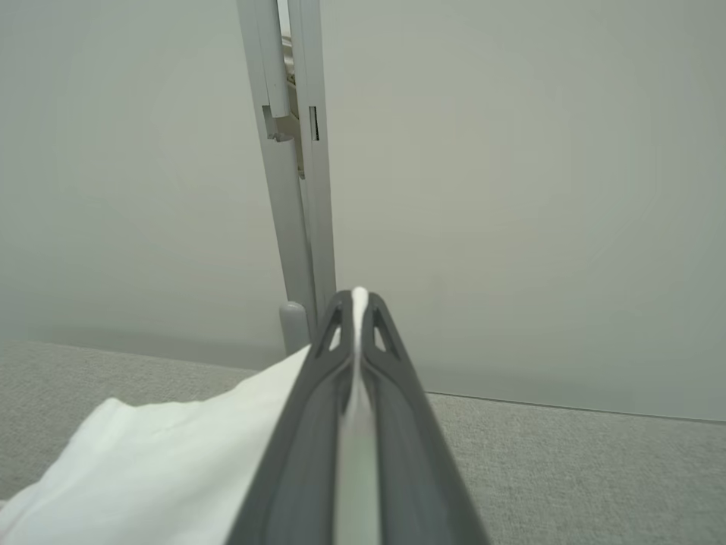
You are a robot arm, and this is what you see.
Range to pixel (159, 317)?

596 mm.

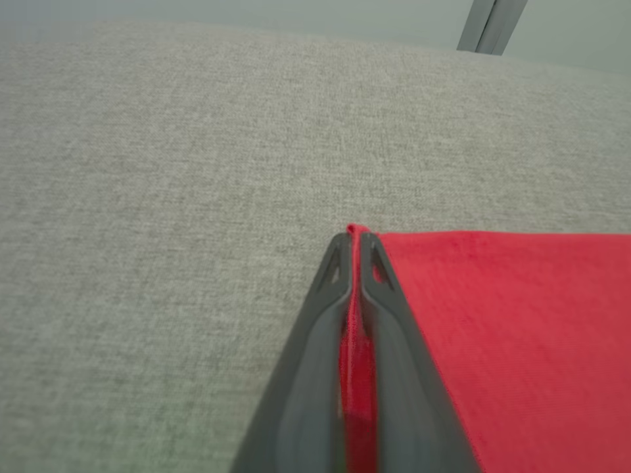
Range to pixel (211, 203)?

111 mm.

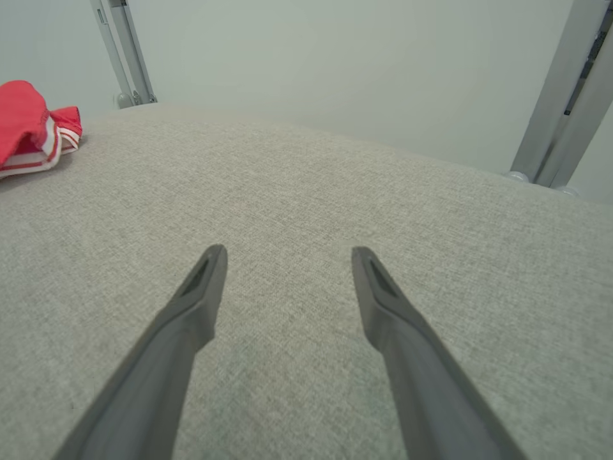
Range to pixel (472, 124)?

498 mm.

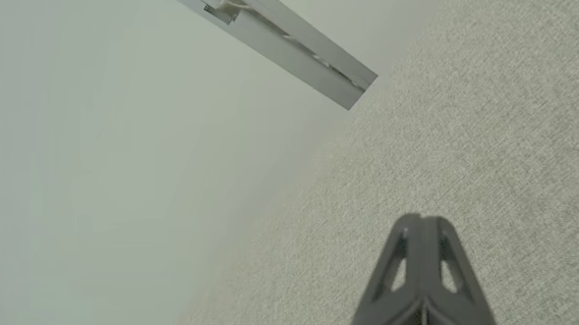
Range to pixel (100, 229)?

916 mm.

